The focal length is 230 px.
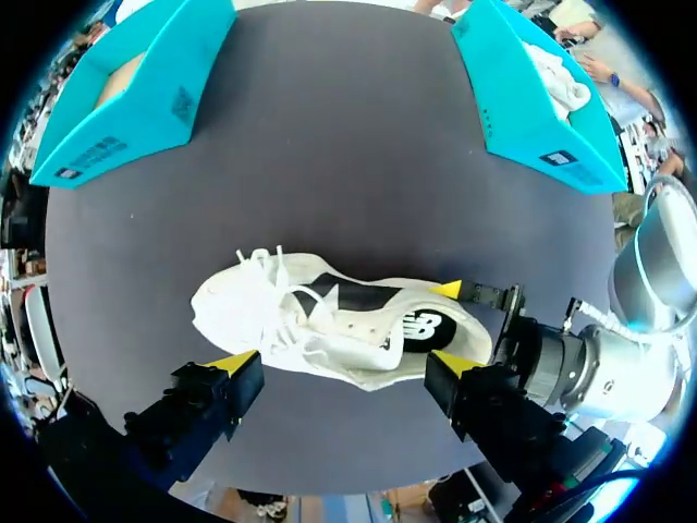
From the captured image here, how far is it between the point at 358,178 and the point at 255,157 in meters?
0.123

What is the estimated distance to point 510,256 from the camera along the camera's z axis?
27.9 cm

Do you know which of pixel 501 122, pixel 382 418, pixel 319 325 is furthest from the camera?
pixel 382 418

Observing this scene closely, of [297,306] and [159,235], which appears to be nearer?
[297,306]

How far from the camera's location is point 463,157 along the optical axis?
0.841 ft

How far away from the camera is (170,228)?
0.226 m

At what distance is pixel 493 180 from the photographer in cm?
26.4

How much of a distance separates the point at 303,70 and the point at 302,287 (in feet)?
0.926

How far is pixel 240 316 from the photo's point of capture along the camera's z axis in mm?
187

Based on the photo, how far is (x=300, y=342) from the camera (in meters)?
0.174

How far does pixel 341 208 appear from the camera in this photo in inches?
9.76

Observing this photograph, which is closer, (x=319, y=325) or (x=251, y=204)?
(x=319, y=325)

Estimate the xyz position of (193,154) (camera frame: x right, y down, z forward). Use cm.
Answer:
(-19.4, -14.3, 21.9)

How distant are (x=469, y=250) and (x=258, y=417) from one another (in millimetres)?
374

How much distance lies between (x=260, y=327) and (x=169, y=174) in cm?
23.6

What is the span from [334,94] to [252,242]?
211mm

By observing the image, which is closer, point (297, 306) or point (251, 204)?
point (297, 306)

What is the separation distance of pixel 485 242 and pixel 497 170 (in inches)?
4.46

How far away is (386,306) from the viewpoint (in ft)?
0.587

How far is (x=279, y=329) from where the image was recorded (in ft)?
0.590

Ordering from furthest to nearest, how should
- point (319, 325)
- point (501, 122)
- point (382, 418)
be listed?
point (382, 418) > point (501, 122) > point (319, 325)

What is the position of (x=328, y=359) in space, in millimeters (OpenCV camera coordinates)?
(-14, 74, 175)

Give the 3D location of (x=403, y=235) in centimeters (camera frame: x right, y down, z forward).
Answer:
(6.6, -3.6, 25.8)
